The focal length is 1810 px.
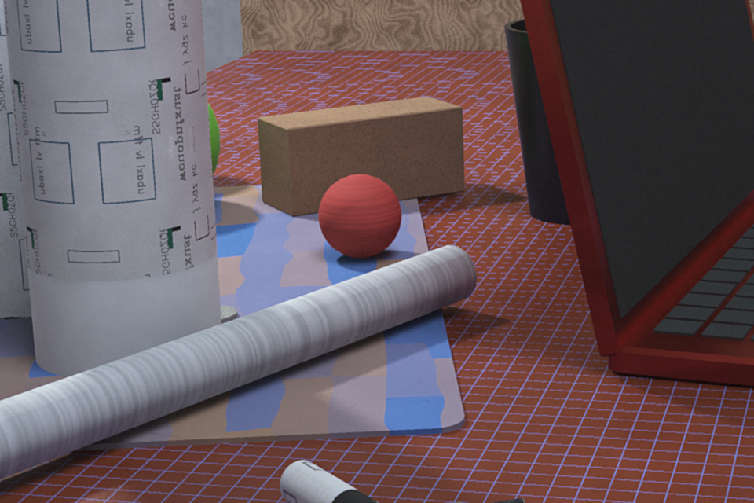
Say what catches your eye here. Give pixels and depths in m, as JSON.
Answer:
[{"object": "box", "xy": [361, 145], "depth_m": 0.963}]

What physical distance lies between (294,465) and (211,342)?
0.338ft

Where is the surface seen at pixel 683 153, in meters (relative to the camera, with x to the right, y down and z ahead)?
(0.135, -0.043, 0.796)

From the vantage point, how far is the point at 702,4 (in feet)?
2.814

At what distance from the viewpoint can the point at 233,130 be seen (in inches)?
47.65

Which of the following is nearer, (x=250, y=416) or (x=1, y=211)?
(x=250, y=416)

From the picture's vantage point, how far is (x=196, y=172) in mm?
703

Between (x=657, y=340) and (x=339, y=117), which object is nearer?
(x=657, y=340)

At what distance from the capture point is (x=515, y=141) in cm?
113.9

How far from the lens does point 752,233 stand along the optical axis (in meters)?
0.841

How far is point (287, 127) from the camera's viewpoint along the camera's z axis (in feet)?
3.098

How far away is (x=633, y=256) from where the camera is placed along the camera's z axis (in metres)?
0.715

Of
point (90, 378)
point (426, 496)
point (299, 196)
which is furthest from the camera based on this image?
point (299, 196)

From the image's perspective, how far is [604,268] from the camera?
684 millimetres

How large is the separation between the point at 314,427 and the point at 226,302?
16.9 centimetres

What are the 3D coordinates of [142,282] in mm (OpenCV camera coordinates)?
(-90, 12, 695)

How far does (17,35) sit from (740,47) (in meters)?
0.391

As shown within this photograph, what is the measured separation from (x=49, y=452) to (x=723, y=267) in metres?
0.321
